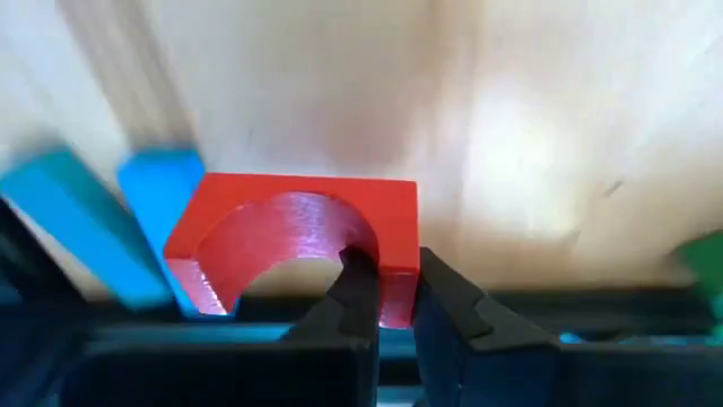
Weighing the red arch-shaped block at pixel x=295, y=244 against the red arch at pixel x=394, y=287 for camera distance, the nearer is the red arch.
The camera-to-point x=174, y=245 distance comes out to 3.3 inches.
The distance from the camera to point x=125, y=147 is 5.1 inches.
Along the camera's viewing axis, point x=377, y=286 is 3.1 inches out.
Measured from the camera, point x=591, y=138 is 4.6 inches away.
